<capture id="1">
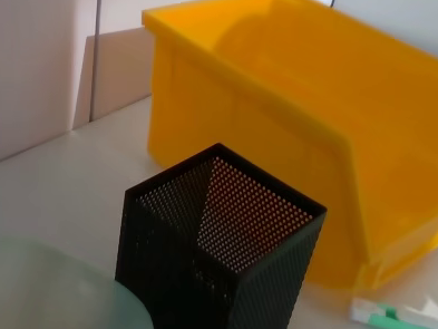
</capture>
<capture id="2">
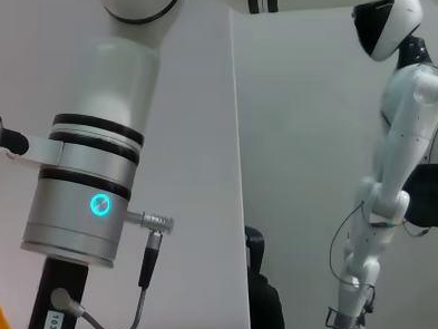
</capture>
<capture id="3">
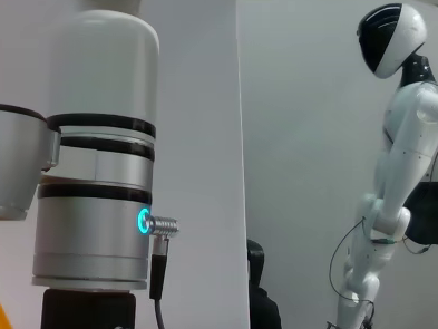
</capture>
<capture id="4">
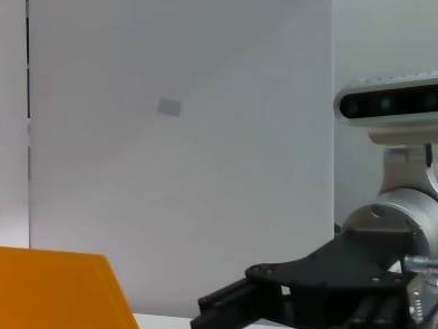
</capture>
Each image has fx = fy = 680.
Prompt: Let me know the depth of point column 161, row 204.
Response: ~34.0 inches

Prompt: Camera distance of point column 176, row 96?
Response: ~33.8 inches

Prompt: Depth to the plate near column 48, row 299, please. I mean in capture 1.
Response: ~13.7 inches

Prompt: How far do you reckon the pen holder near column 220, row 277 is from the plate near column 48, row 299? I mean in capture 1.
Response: ~4.1 inches

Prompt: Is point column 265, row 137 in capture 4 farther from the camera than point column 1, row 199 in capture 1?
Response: yes

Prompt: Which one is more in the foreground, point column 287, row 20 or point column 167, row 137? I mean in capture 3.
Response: point column 167, row 137

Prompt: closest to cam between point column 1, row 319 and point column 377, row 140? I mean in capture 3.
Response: point column 1, row 319

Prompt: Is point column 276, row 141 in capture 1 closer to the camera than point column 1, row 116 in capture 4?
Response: yes

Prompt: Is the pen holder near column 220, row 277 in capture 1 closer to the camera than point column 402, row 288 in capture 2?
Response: yes

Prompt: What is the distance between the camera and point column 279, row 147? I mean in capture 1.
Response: ~16.3 inches

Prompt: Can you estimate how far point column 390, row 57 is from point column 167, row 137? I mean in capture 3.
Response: ~55.1 inches

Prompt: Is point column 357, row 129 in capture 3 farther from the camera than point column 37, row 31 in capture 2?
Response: yes

